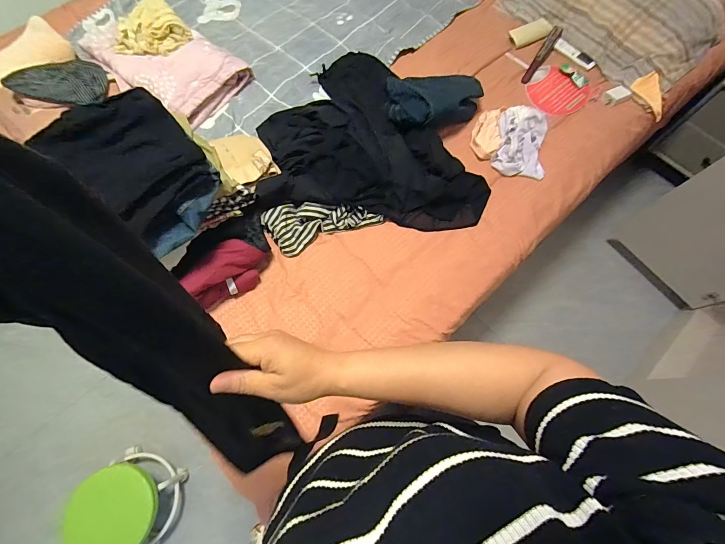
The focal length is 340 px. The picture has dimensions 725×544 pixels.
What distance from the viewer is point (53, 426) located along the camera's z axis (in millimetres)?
1452

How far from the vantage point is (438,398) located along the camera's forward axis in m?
0.325

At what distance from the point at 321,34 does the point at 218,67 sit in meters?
0.428

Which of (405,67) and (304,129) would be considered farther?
(405,67)

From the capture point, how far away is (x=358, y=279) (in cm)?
91.8

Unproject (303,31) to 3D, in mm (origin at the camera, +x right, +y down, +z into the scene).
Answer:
(-219, -898, 1263)

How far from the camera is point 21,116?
0.914m

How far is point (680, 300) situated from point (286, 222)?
156.6 centimetres

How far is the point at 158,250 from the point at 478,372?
0.639m

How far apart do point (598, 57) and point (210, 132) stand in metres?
1.409

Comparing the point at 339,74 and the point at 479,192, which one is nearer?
the point at 479,192

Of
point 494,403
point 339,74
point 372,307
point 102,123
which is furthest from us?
point 339,74

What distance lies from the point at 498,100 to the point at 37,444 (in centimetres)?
225.0

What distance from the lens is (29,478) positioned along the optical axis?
135.3 centimetres

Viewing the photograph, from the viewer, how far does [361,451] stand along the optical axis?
0.337 metres

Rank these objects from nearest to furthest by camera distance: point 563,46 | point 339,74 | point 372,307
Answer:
point 372,307 < point 339,74 < point 563,46

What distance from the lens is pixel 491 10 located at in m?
1.321

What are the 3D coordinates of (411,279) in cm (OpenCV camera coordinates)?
(13.2, 2.0, 92.1)

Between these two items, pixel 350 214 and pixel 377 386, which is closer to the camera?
pixel 377 386

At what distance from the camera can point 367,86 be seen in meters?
1.127

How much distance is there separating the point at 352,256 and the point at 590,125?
3.047ft

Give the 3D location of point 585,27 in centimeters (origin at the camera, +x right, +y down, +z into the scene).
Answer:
(83.4, -91.2, 126.5)

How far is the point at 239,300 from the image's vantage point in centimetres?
88.7
